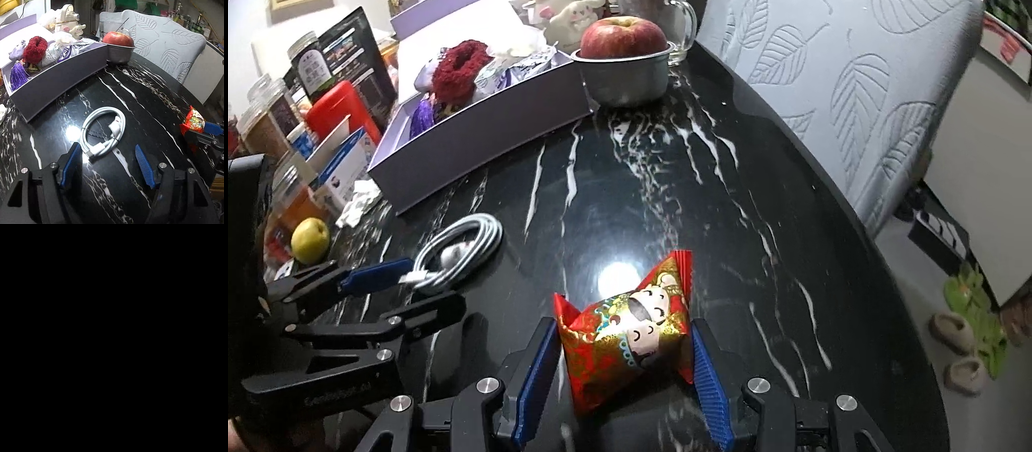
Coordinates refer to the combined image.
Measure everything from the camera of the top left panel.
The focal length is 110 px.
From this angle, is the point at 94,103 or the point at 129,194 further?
the point at 94,103

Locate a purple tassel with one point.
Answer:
(18, 76)

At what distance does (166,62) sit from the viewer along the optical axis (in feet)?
1.258

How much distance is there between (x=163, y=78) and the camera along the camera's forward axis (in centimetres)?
24.8

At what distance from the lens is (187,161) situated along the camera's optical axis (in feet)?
0.384

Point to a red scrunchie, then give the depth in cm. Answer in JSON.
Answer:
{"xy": [35, 50], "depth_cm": 16.7}

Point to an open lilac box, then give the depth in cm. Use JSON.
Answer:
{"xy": [55, 81], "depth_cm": 15.0}

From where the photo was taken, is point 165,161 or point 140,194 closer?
point 140,194

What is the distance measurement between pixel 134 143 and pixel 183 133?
7.5cm

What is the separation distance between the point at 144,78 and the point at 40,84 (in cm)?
21.2

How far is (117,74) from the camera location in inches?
9.01

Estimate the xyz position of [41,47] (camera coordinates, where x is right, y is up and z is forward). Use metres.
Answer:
(-0.173, 0.166, 0.186)

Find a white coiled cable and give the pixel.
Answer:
(104, 131)

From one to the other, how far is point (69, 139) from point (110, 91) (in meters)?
0.110

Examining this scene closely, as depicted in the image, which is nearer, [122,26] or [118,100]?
[118,100]

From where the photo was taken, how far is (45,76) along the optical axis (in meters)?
0.129

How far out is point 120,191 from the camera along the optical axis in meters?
0.093

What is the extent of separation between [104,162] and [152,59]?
0.470 metres

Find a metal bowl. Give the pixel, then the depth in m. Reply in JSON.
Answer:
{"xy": [119, 54], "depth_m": 0.227}

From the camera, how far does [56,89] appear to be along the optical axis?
160 millimetres

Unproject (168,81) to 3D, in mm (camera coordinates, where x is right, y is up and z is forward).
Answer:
(148, 81, 243)

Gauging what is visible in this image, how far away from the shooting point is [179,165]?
0.374ft

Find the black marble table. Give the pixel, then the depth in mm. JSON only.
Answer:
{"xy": [141, 96], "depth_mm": 190}
